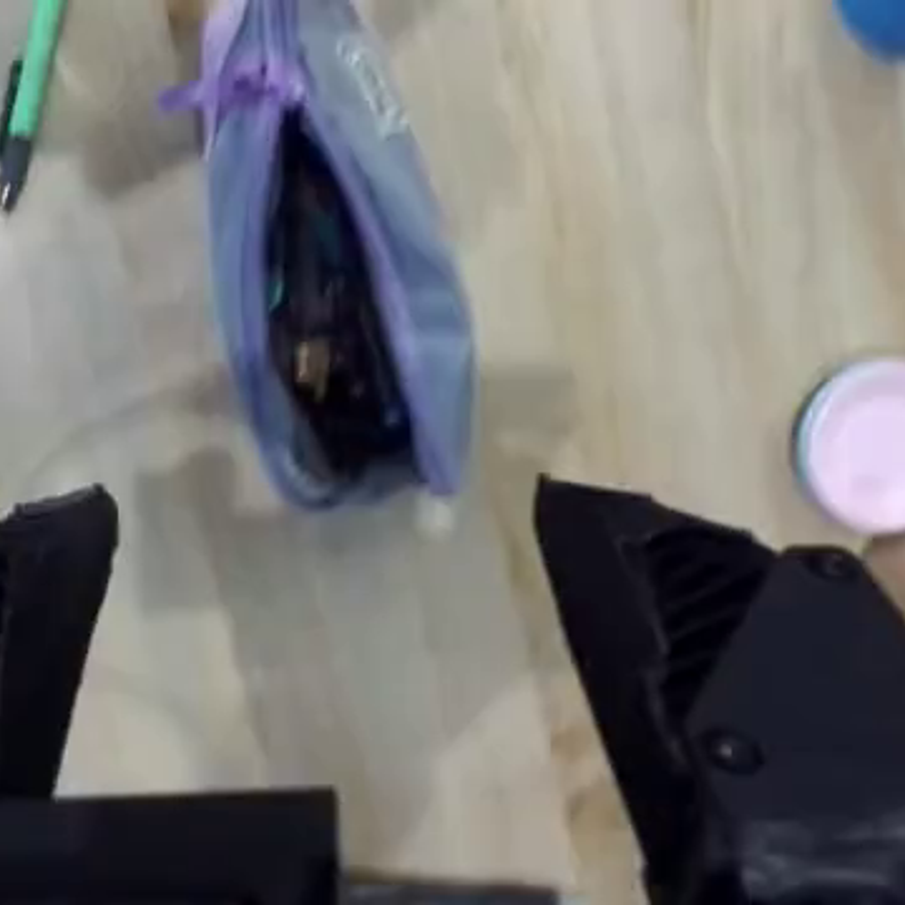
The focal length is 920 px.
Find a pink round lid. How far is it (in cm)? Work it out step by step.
Pixel: (888, 441)
Edges: (883, 358), (883, 534)
Apparent size = 534 - 358 = 176 px
Physical size ~ 8.2 cm
Distance = focal length * physical size / apparent size = 920 * 8.2 / 176 = 42.9 cm
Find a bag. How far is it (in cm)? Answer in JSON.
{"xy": [335, 252], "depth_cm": 37.9}
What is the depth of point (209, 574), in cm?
43.0
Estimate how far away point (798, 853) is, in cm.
9.8
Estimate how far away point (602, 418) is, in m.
0.432
